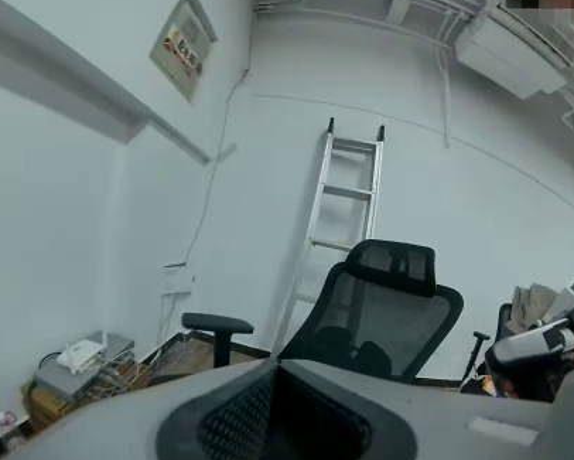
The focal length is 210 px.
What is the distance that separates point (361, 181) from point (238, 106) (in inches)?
43.32

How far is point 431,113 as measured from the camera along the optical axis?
1508mm

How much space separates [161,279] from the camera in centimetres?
117.4

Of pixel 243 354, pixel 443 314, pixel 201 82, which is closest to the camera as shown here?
pixel 443 314

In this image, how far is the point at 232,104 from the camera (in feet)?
5.114

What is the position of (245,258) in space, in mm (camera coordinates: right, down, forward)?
(-298, 200, 1493)

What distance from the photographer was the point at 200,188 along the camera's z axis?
143.9 cm

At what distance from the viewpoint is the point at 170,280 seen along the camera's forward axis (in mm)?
1229

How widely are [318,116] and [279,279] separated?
1249 mm

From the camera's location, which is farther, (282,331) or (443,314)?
(282,331)

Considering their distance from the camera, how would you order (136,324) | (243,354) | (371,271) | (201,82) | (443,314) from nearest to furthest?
(443,314) < (371,271) < (136,324) < (201,82) < (243,354)

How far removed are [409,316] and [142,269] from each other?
126.9cm

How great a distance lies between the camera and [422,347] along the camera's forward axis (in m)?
0.499

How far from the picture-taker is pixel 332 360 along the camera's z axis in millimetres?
600

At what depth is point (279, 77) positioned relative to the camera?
1570 mm

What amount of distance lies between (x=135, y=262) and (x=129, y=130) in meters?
0.670

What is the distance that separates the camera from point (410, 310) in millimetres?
596

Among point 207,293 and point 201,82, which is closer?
point 201,82

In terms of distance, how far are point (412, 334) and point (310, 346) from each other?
1.099 ft

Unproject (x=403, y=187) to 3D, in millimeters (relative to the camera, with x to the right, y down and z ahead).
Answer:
(855, -323, 1479)

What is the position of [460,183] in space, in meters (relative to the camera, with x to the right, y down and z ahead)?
(1.377, -0.400, 1.457)

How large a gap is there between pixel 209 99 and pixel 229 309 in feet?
4.835
